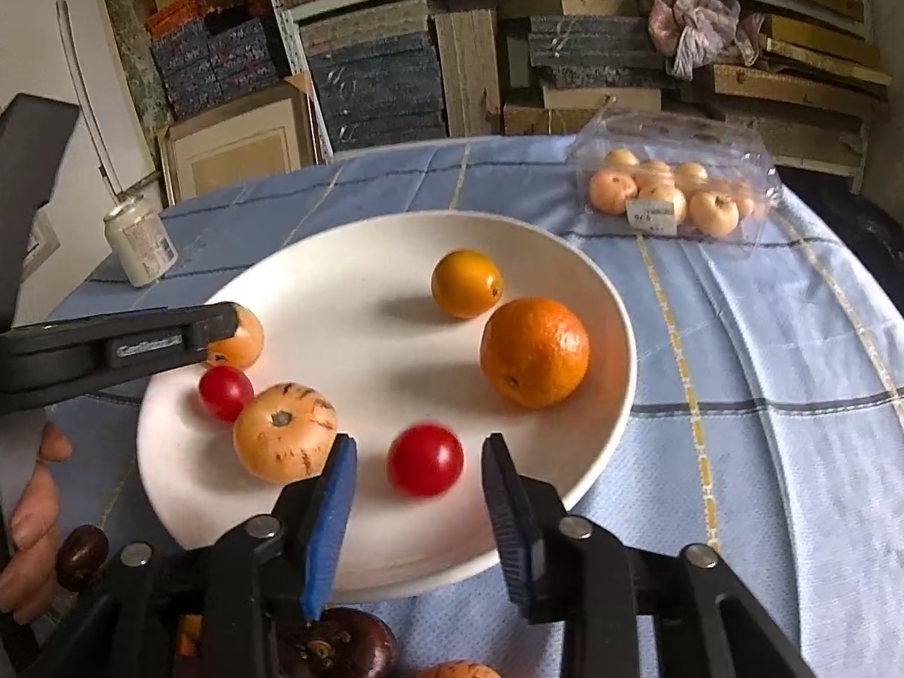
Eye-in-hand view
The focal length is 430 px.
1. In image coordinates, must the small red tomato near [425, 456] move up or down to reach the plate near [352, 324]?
up
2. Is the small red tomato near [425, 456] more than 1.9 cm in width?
yes
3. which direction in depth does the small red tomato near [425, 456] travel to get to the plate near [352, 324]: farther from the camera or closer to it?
farther
